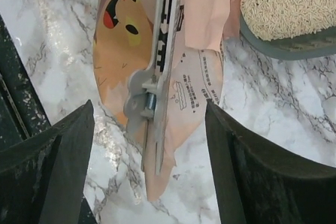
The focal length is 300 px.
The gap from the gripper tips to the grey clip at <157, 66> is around 0.05 meters.
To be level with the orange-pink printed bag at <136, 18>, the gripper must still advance 0.10 meters.
